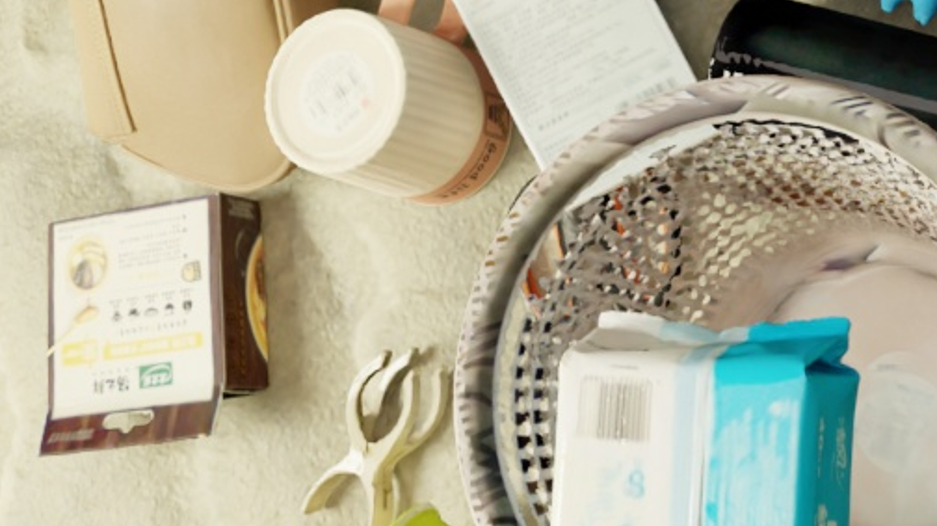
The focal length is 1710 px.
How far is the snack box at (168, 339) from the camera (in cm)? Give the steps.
Edges: (153, 204), (153, 443)
Actual size: about 12.6 cm
Apparent size = 443 - 204 = 239 px
Distance = focal length * actual size / apparent size = 1710 * 12.6 / 239 = 90.2 cm
